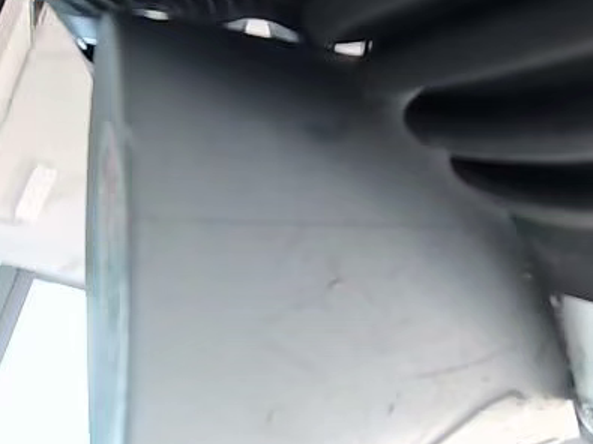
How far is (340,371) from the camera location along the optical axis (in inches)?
2.49

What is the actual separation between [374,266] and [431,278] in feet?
0.034

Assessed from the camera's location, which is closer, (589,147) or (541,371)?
(589,147)

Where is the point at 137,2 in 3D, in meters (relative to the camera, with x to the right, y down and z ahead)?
(-0.024, -0.034, 0.072)

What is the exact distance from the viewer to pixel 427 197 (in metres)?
0.069

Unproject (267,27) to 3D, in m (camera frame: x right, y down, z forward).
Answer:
(-0.005, -0.034, 0.078)

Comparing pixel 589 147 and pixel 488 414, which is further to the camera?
pixel 488 414

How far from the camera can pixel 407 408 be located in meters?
0.068

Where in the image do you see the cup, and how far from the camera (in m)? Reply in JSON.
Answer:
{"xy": [294, 330], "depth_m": 0.061}

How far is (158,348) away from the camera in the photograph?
0.056 metres

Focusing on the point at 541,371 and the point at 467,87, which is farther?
the point at 541,371

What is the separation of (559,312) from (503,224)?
1.8cm

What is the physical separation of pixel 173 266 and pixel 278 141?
0.022 m

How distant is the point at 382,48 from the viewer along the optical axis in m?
0.059

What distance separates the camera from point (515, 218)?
0.071m

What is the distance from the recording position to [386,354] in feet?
0.216

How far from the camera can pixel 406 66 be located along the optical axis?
56mm
